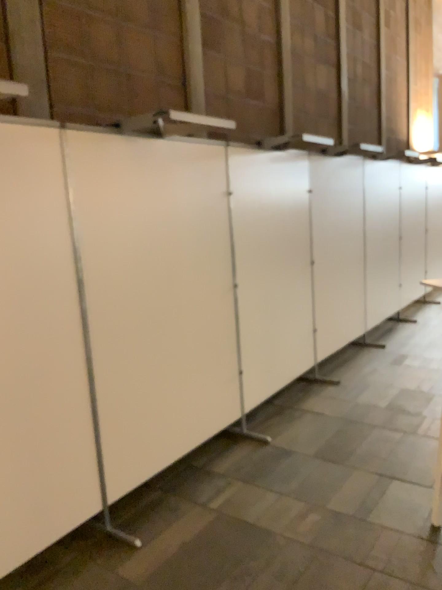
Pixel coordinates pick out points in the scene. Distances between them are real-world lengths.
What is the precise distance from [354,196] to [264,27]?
1782mm

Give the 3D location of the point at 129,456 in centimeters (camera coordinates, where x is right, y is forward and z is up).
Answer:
(-47, 258, -87)

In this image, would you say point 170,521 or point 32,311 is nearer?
point 32,311

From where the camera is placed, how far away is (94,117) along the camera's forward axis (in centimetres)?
261

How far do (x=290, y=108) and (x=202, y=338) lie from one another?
2424 mm

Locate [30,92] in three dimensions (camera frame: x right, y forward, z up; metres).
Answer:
(-0.87, 2.26, 0.89)

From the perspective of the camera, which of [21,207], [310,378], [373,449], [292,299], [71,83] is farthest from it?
[310,378]

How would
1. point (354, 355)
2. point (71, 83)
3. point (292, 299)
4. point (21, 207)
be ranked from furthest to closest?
1. point (354, 355)
2. point (292, 299)
3. point (71, 83)
4. point (21, 207)

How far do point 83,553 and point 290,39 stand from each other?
163 inches

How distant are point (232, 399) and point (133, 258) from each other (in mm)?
1319

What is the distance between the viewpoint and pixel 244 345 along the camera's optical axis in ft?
11.2

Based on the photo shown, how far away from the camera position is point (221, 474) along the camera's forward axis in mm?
2895

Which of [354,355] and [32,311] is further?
[354,355]

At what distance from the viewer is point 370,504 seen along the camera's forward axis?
2.54 m

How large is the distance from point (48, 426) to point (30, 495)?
0.95 feet

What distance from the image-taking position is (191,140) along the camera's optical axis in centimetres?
286

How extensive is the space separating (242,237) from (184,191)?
646 mm

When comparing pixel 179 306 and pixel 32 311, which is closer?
pixel 32 311

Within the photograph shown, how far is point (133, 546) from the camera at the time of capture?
2348mm

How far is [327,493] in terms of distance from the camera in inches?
105

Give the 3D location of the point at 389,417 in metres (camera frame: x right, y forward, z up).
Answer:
(1.20, 3.54, -0.92)

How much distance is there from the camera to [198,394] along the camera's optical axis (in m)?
3.05

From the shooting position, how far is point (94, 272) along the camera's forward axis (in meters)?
2.34
